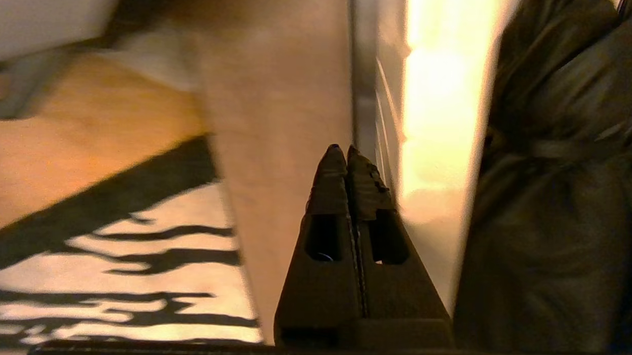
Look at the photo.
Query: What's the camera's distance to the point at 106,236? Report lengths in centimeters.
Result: ~64.6 cm
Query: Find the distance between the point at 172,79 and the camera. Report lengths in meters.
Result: ~0.493 m
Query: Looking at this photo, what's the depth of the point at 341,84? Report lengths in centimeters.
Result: ~47.6 cm
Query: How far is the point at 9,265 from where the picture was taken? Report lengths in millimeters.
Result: ~673 mm
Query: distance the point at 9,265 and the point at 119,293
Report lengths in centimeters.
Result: ~22.2 cm
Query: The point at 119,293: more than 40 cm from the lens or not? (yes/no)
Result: Yes
